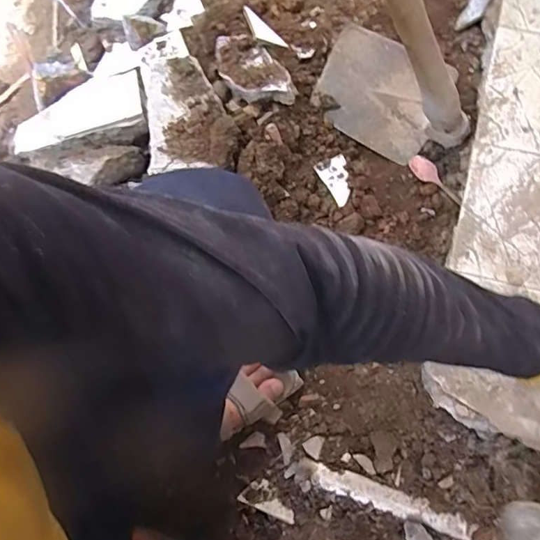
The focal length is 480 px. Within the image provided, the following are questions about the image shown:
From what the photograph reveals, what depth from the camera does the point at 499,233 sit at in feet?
2.155

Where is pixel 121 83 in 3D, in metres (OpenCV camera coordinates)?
(-0.269, -0.339, 0.902)

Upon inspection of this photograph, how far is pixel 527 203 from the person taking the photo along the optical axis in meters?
0.659

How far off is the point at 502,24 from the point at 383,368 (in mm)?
558

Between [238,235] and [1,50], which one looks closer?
[238,235]

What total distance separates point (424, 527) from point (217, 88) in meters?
0.723

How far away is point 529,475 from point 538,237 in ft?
1.068

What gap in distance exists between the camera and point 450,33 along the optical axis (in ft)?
2.675

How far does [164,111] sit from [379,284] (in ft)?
1.912

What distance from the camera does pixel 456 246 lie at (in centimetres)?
65.9

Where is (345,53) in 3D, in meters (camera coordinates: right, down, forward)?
(0.127, -0.362, 0.803)

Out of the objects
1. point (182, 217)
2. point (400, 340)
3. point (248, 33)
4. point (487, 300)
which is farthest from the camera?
point (248, 33)

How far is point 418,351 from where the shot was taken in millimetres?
339

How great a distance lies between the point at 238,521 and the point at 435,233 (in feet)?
1.695

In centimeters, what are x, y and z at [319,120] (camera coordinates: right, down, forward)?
(8.3, -24.8, 80.1)

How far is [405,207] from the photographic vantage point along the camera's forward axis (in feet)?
2.502

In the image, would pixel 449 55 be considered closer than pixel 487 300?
No

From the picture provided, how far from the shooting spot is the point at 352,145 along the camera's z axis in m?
0.817

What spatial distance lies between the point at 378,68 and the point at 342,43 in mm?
74

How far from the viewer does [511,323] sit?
1.153 feet

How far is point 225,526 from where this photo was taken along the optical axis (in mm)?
686

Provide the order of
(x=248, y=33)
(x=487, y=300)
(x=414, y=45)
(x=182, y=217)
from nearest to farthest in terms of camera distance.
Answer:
(x=182, y=217) < (x=487, y=300) < (x=414, y=45) < (x=248, y=33)

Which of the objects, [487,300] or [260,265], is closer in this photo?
[260,265]
